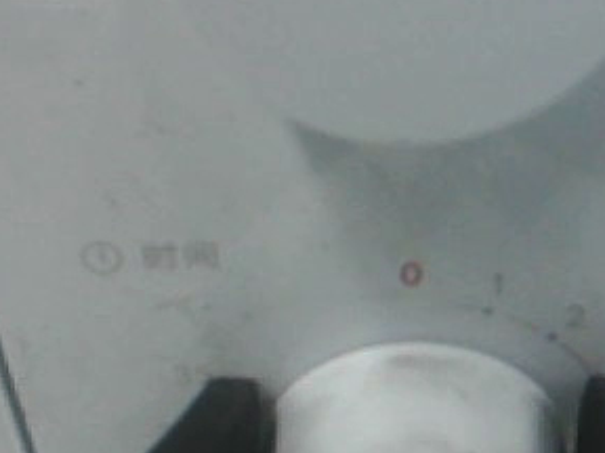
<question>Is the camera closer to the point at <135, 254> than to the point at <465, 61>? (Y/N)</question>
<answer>N</answer>
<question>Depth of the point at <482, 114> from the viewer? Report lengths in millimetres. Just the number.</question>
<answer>81</answer>
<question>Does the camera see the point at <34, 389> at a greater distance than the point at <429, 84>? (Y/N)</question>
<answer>Y</answer>
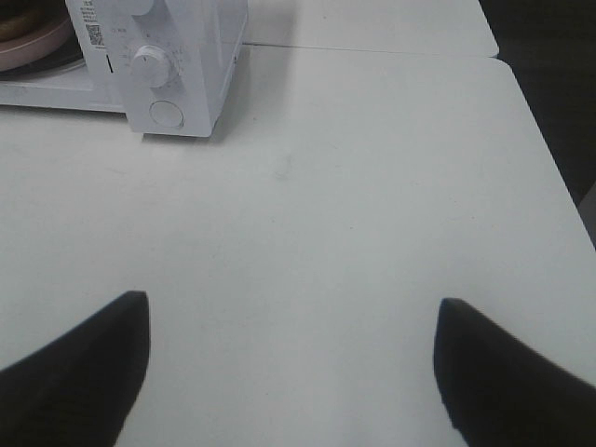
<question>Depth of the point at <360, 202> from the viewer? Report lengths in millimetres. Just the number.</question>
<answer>481</answer>
